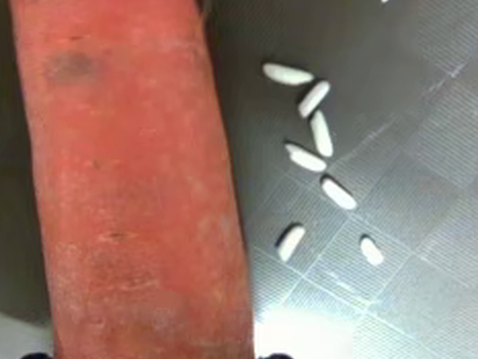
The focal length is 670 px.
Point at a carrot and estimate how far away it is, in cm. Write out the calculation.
Position in the image: (130, 148)
Edges: (34, 161), (223, 138)
Span in the image = √((223 − 34)² + (161 − 138)²) = 190 px
Real span ≈ 2.4 cm
Distance from the camera = focal length × real span ÷ span in the image = 670 × 2.4 ÷ 190 = 8.5 cm
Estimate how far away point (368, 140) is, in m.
0.10
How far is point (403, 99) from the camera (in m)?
0.10
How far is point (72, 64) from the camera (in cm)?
7.7
